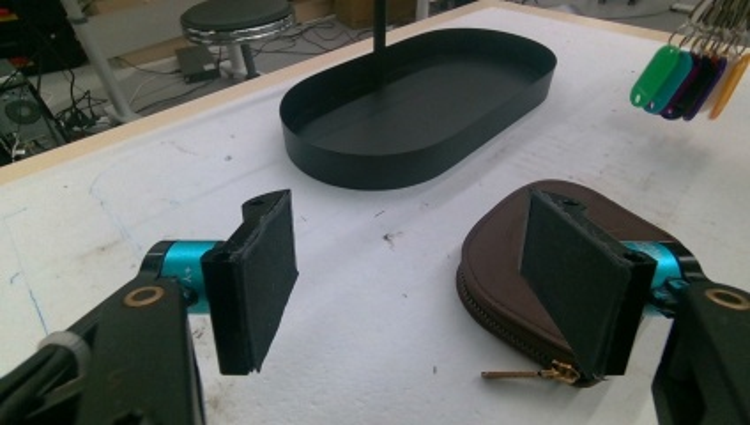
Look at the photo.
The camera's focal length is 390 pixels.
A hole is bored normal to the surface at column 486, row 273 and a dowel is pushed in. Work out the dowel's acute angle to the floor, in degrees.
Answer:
about 87°
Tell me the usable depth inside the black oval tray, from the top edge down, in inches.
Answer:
about 1.1 inches
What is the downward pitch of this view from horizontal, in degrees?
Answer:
about 42°
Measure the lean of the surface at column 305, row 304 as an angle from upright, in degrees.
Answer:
about 90°
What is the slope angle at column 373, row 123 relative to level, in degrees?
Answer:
about 1°
